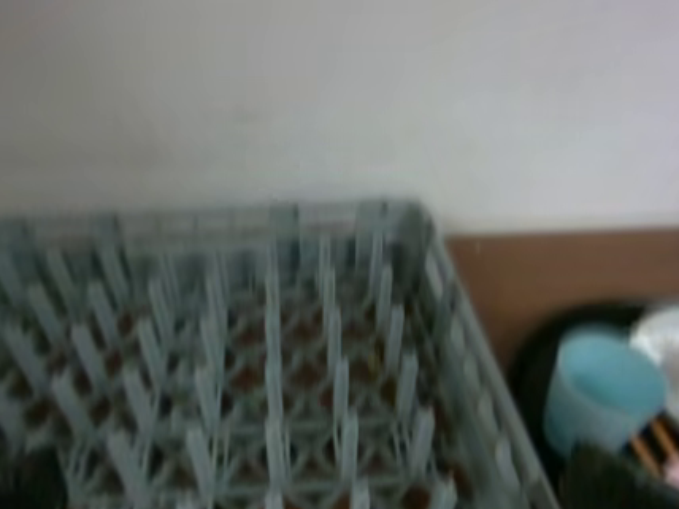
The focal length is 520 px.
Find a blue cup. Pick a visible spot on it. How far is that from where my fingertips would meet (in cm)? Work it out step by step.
Where the fingertips would meet: pixel (313, 469), depth ≈ 9.5 cm
Blue cup: pixel (602, 389), depth ≈ 42.5 cm
Forward = object depth - fingertip depth = 42.5 - 9.5 = 33.0 cm
Right of the fingertips ≈ 23.6 cm
Down from the fingertips ≈ 5.1 cm
Distance = √(forward² + right² + down²) = √(33.0² + 23.6² + 5.1²) = 40.9 cm
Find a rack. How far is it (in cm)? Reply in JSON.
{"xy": [221, 365], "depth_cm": 48.4}
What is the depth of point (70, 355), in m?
0.497
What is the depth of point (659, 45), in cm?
52.8
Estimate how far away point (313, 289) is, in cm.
57.2
